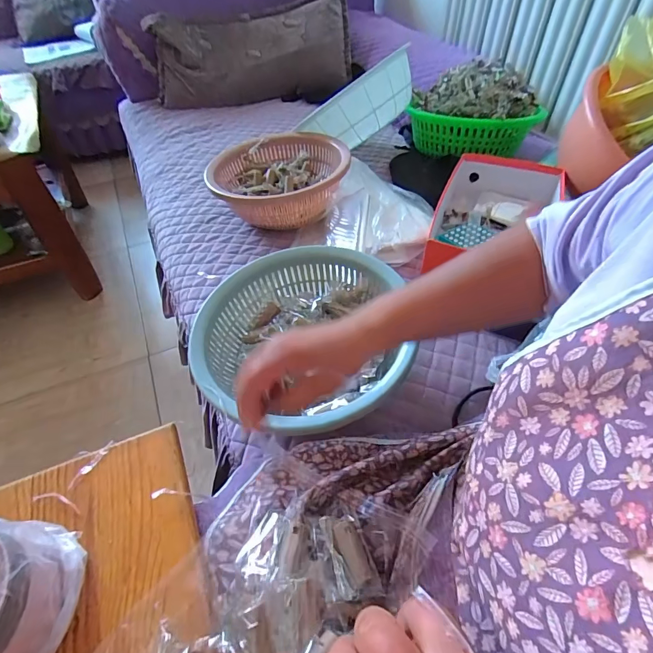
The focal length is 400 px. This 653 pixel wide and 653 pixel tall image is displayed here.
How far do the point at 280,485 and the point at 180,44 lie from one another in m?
1.338

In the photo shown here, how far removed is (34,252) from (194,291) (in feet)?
2.702

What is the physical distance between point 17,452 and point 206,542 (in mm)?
907

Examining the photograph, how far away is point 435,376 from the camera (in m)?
0.570

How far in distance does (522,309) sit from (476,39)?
1.334 metres

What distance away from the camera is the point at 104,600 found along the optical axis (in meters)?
0.333

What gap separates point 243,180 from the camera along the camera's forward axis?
83.5cm

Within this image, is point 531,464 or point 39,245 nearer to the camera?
point 531,464

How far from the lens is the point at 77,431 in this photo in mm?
1026

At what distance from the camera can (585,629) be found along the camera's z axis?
0.156 metres

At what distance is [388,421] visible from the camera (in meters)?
0.528

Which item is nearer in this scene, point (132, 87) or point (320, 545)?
point (320, 545)

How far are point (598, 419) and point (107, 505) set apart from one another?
1.367 feet

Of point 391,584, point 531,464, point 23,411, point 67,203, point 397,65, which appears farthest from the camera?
point 67,203

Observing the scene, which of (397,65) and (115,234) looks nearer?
(397,65)

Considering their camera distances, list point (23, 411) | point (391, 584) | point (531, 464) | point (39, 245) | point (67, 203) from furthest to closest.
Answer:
point (67, 203), point (39, 245), point (23, 411), point (391, 584), point (531, 464)

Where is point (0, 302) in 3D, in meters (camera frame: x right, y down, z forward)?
(-1.023, -0.076, 1.234)

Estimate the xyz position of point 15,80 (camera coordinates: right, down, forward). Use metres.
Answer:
(-1.017, -0.802, 1.293)

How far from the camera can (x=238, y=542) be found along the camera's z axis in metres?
0.370

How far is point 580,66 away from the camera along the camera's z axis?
3.535ft

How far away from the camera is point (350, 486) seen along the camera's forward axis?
39.9cm

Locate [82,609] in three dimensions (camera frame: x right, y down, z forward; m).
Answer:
(-0.206, 0.238, 0.329)

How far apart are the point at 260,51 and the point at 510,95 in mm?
810
